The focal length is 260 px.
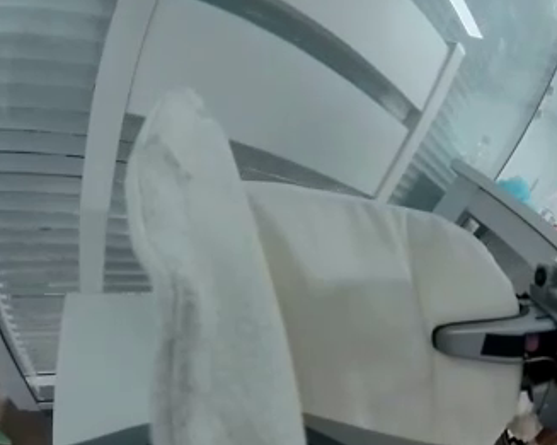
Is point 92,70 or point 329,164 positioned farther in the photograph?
point 329,164

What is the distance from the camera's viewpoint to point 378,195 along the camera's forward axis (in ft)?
1.221

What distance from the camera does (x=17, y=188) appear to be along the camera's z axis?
19.8cm

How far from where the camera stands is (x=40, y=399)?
307mm

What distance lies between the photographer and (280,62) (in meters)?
0.234

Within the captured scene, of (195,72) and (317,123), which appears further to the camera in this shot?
(317,123)

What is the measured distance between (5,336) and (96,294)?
0.775 feet

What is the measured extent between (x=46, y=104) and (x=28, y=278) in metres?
0.227

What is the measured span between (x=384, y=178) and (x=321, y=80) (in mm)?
168

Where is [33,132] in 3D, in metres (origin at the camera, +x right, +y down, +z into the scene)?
(-0.229, -0.104, 0.187)

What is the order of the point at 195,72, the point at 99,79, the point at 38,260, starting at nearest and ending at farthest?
the point at 99,79, the point at 195,72, the point at 38,260

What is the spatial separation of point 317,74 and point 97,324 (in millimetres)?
341

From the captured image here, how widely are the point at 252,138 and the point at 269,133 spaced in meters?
0.019

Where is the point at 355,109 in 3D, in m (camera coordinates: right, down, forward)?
(0.088, -0.130, 0.295)

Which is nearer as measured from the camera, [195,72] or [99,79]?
[99,79]

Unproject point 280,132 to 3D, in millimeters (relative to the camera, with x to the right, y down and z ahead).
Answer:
(3, -93, 267)

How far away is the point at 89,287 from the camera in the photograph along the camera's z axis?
0.236 m

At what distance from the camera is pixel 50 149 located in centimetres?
20.3

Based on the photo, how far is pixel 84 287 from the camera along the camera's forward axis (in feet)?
0.764

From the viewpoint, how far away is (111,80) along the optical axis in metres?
0.170

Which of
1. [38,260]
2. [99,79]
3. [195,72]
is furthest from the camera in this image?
[38,260]

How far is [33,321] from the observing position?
10.62 inches

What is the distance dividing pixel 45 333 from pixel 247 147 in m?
0.425
